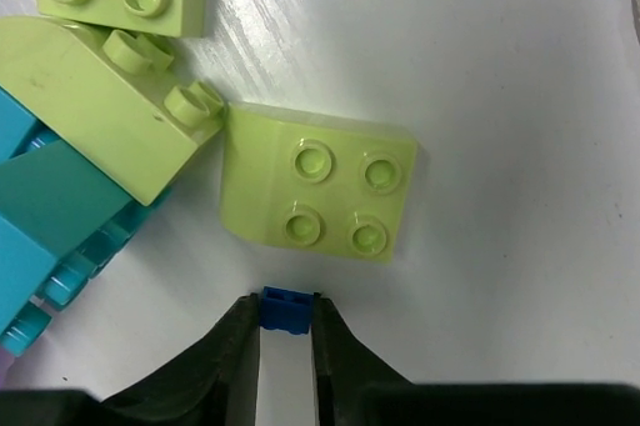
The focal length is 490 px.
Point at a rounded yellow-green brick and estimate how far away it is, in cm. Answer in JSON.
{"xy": [91, 93], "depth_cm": 9.9}
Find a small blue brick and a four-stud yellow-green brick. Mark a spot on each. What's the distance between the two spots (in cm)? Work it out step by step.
Small blue brick: pixel (285, 309), depth ≈ 14.4 cm
Four-stud yellow-green brick: pixel (323, 193), depth ≈ 11.6 cm
Difference in the image plane ≈ 3.3 cm
Depth difference = 14.4 - 11.6 = 2.8 cm
Distance = sqrt(difference in the image plane^2 + depth difference^2) = sqrt(3.3^2 + 2.8^2) = 4.3 cm
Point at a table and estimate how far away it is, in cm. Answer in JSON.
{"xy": [504, 99], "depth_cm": 12.4}
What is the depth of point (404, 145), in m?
0.112
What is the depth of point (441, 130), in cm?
12.8
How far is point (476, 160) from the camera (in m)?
0.130
